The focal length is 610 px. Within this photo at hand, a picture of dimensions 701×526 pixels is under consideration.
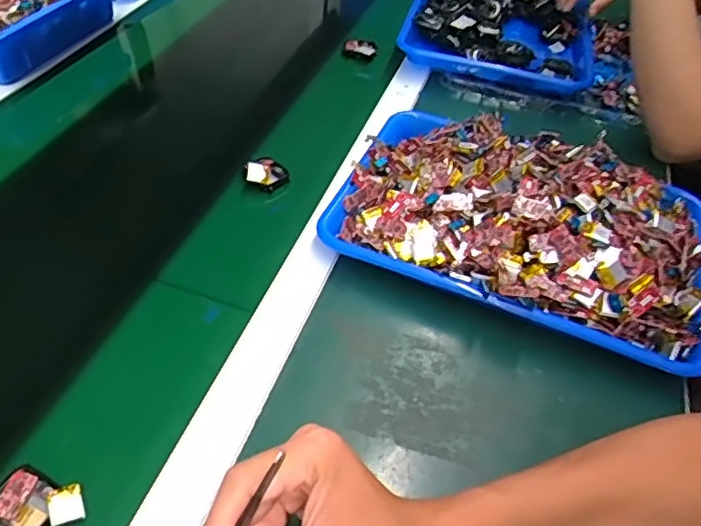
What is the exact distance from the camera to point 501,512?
342 millimetres

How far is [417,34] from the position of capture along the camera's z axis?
0.812 m

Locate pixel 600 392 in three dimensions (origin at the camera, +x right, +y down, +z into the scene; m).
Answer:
(0.193, 0.100, 0.488)

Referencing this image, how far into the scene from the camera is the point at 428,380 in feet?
1.552

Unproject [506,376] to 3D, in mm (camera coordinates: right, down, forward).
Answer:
(122, 89, 491)

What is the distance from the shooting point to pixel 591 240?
0.503 metres

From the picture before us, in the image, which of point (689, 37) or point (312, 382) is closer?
point (312, 382)

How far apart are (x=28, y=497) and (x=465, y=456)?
28.5cm

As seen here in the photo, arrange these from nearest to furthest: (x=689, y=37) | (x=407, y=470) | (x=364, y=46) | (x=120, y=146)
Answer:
(x=407, y=470)
(x=689, y=37)
(x=364, y=46)
(x=120, y=146)

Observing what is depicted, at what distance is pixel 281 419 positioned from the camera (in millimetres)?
431

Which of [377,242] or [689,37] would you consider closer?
[377,242]

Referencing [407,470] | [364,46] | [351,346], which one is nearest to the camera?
[407,470]

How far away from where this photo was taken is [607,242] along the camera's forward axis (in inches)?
19.94

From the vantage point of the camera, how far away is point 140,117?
1.428 meters

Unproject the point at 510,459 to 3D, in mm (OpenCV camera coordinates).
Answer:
(112, 138, 438)

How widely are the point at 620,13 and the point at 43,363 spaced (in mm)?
880

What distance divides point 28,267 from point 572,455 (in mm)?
480

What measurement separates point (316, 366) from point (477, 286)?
0.146 m

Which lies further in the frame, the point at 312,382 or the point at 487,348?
the point at 487,348

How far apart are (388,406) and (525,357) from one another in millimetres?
129

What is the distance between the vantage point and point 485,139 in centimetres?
61.8

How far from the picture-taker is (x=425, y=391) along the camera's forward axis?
1.528 feet
